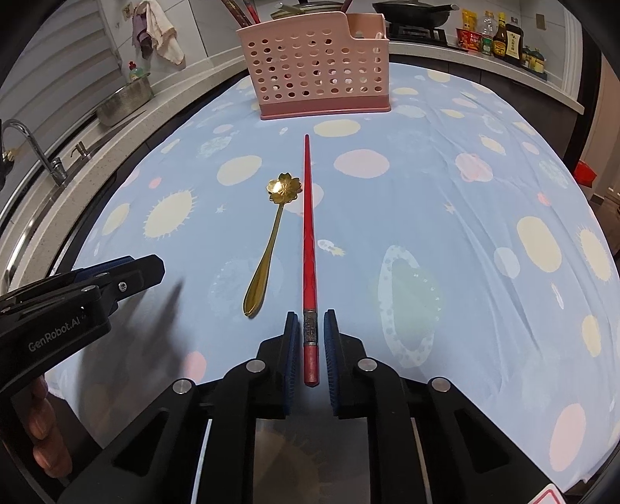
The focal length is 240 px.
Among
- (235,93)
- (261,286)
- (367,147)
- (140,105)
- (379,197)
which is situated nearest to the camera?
(261,286)

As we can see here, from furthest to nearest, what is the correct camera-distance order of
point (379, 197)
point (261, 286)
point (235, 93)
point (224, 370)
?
point (235, 93), point (379, 197), point (261, 286), point (224, 370)

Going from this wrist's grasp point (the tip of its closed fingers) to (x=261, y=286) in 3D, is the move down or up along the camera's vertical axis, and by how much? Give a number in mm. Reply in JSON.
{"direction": "up", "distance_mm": 21}

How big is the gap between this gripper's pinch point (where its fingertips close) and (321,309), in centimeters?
1.1

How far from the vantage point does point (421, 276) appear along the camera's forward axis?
131mm

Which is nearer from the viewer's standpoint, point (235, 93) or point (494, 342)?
point (494, 342)

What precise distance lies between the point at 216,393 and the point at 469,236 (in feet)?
0.551

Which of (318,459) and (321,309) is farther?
(321,309)

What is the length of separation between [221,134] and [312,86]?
14.0 cm

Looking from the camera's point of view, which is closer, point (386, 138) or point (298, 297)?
point (298, 297)

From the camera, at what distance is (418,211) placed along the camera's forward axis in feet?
0.517

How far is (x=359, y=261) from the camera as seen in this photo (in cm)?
14.3

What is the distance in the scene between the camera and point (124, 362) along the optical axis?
0.124m

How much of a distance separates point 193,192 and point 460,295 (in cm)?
24.7

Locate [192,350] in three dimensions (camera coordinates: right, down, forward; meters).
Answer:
(-0.072, 0.055, 0.126)

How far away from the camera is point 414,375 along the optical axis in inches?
3.97

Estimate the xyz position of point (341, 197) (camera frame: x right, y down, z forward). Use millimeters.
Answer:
(23, -47, 176)

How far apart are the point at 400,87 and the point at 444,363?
0.429 metres

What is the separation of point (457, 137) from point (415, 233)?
16.8cm

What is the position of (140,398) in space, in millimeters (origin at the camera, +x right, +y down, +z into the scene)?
(-113, 91, 109)

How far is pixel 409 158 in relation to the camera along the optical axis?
193mm

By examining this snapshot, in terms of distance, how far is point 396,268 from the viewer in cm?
13.6

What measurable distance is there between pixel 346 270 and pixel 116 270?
13.2 centimetres

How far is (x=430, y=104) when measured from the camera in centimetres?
26.8

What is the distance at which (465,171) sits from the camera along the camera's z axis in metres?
0.176

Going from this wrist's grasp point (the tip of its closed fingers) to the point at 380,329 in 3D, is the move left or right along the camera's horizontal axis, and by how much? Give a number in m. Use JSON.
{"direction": "right", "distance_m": 0.035}

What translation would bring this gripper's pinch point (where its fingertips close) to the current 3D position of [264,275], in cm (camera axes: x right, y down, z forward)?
(-3.0, -2.8, 1.7)
